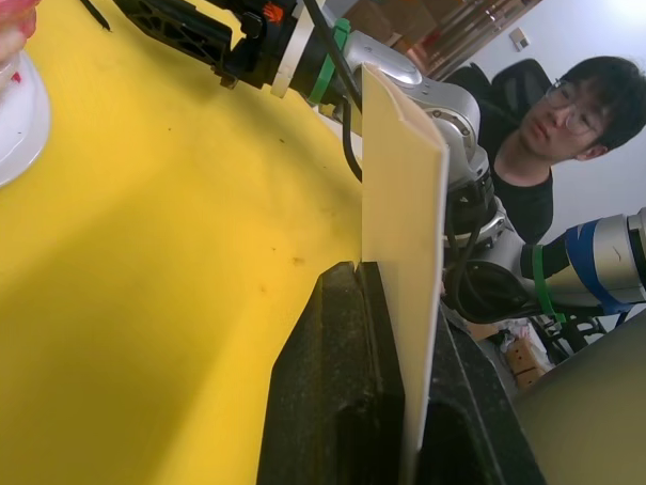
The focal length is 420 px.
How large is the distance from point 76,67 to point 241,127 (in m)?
0.11

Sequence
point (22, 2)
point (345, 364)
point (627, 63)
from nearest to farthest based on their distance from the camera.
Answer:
point (345, 364) < point (22, 2) < point (627, 63)

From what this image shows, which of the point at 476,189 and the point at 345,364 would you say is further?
the point at 476,189

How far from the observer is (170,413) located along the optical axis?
6.07 inches

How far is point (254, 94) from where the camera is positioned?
33.8 cm

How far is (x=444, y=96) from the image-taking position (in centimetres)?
29.2

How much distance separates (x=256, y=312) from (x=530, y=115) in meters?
0.92

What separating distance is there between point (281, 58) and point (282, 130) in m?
0.08

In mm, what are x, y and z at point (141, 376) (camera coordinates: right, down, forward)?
(-65, 48, 153)

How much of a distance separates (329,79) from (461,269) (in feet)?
0.59

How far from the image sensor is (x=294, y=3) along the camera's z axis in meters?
0.26

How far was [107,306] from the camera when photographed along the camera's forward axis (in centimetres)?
15.7

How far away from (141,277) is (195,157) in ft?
0.31

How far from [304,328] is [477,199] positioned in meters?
0.28

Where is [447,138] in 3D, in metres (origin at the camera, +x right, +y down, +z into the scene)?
(0.085, -0.072, 0.289)

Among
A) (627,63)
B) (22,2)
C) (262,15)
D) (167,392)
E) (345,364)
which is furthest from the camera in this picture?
(627,63)

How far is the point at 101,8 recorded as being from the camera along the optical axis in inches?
9.78

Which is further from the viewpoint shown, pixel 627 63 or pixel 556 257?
pixel 627 63

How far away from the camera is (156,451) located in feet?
0.47

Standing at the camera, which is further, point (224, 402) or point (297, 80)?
point (297, 80)

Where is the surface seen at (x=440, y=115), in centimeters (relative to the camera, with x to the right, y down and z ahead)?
(8.0, -8.6, 28.7)

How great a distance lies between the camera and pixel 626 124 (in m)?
0.88

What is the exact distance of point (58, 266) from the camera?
15.2 cm
